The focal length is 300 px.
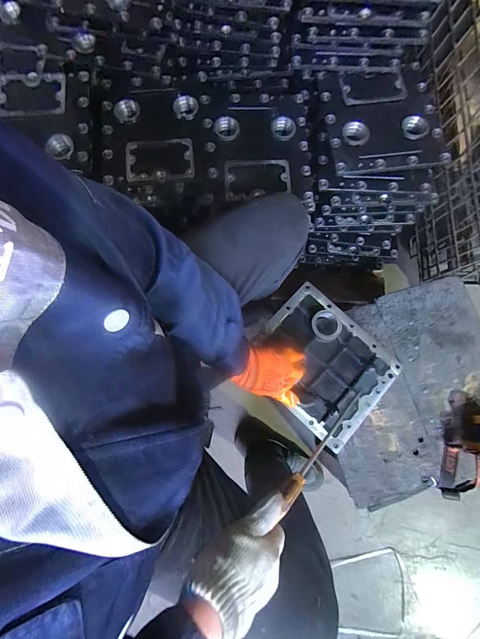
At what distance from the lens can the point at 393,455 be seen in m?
0.558

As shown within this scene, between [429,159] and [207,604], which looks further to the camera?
[429,159]

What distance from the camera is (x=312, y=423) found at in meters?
0.545

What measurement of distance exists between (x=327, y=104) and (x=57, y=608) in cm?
78.6

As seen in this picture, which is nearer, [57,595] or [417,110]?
[57,595]

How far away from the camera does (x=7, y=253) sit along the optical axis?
125mm

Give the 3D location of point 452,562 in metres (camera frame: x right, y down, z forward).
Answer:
(0.552, 0.630, 0.784)

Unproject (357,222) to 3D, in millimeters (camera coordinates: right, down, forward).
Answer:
(255, -210, 656)

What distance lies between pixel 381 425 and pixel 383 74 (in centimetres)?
70.0

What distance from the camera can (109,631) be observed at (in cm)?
17.6

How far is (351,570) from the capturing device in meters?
0.784

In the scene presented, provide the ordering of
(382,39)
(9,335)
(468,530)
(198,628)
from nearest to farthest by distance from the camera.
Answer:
1. (9,335)
2. (198,628)
3. (382,39)
4. (468,530)

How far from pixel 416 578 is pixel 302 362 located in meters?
0.733

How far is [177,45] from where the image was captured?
0.647m

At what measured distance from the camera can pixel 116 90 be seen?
652 millimetres

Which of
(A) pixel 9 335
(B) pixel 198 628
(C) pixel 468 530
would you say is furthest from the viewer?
(C) pixel 468 530

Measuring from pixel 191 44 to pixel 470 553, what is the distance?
1.390 m

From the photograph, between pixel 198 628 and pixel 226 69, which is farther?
pixel 226 69

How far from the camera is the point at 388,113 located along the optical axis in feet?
1.918

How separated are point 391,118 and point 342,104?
98mm

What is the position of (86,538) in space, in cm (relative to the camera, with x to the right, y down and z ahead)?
(-7.8, 11.1, 15.4)

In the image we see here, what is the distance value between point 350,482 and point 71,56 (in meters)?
1.007

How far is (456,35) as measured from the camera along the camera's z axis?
0.682m
